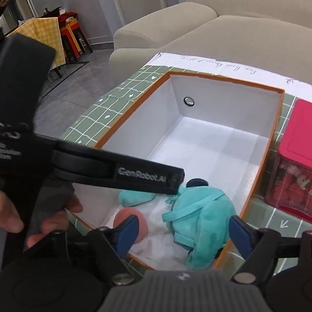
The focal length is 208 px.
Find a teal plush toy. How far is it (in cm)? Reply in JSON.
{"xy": [204, 218], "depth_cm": 24.9}
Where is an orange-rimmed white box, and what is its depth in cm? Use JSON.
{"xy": [211, 152], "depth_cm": 37.8}
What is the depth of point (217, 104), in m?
0.37
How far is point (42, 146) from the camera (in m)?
0.10
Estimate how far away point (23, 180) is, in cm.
10.5
